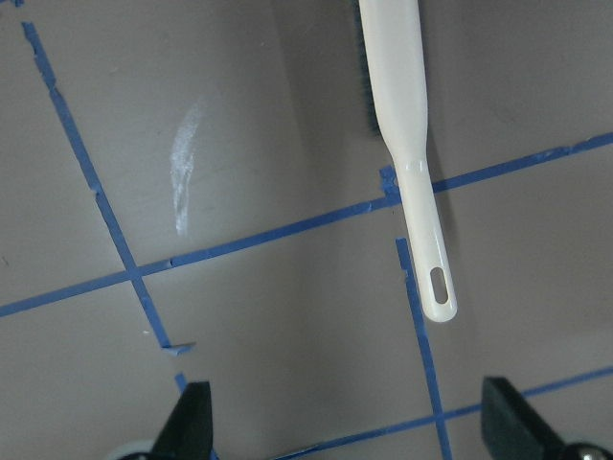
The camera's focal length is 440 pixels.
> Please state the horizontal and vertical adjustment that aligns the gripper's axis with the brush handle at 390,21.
right by 4.1 centimeters, then up by 18.1 centimeters
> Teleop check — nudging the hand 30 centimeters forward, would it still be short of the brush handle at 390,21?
no
